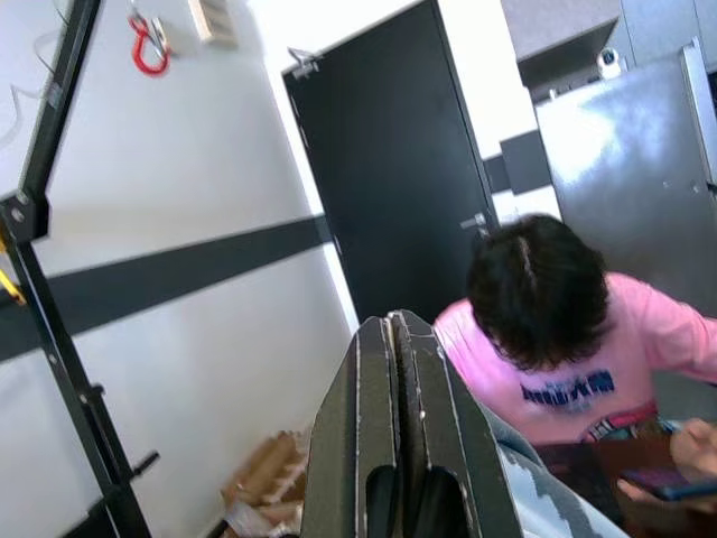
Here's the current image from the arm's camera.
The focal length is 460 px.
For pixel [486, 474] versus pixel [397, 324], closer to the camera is pixel [486, 474].
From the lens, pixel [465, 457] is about 68 mm away.
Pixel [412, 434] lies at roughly 72 mm from the camera.
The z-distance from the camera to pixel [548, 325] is 662 mm.
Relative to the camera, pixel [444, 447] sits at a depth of 68 mm.
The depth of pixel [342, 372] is 85 mm.
